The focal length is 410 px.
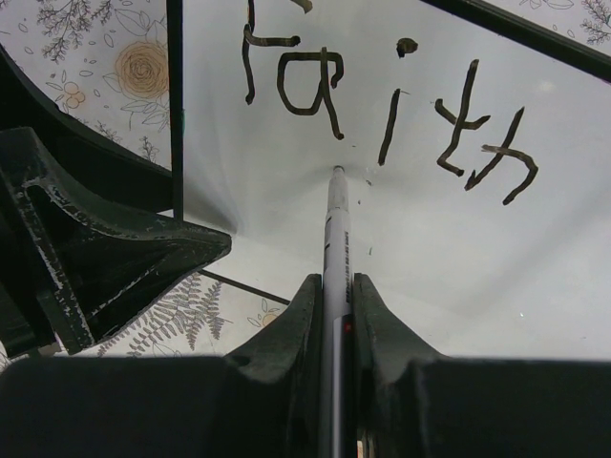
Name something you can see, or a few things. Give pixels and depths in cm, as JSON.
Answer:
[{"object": "marker", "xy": [336, 229], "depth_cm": 15.1}]

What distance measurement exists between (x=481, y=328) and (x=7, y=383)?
0.832 ft

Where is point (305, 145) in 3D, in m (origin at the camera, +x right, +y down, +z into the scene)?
(0.000, -0.036, 0.179)

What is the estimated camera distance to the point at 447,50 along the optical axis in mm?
133

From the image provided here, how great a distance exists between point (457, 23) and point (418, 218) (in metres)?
0.09

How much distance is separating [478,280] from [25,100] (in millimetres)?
217

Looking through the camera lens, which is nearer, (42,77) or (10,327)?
(10,327)

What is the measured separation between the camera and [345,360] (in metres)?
0.10

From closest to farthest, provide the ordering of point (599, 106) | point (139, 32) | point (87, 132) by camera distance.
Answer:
point (599, 106), point (87, 132), point (139, 32)

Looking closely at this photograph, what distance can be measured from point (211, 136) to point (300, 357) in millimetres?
137

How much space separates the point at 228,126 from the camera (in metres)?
0.18

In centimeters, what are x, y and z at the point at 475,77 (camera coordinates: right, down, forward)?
(5.9, -5.2, 13.7)

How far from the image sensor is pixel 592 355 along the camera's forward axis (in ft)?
0.77

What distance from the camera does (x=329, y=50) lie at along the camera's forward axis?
0.14 metres

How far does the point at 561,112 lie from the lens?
13.7 cm

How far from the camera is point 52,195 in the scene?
128 millimetres

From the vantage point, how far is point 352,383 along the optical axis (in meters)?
0.10

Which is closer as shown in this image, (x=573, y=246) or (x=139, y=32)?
(x=573, y=246)
